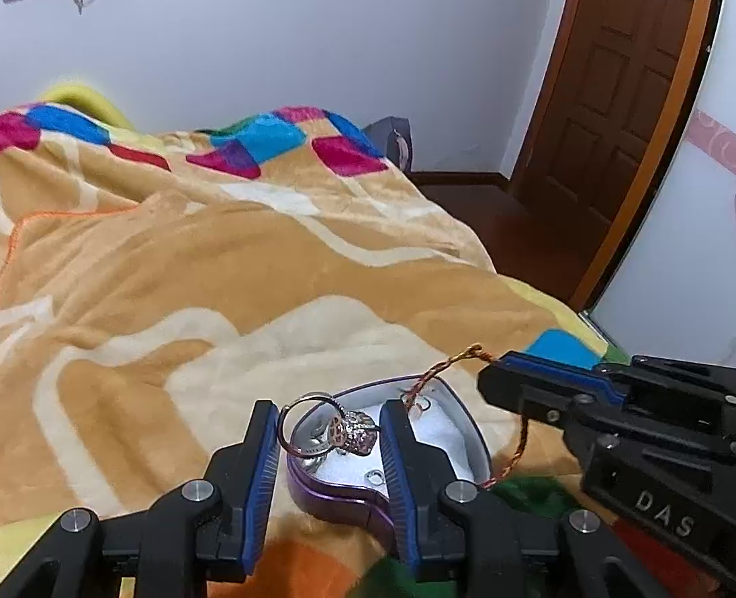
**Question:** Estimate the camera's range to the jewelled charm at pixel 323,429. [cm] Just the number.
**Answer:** 20.7

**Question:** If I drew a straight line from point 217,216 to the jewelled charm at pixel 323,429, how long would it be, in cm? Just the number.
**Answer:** 20.5

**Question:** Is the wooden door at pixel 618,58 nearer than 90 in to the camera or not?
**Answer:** Yes

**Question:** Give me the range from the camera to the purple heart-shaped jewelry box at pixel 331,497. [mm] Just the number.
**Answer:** 174

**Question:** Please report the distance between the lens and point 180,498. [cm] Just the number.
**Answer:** 7.3

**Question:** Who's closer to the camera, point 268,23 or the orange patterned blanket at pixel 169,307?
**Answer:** orange patterned blanket at pixel 169,307

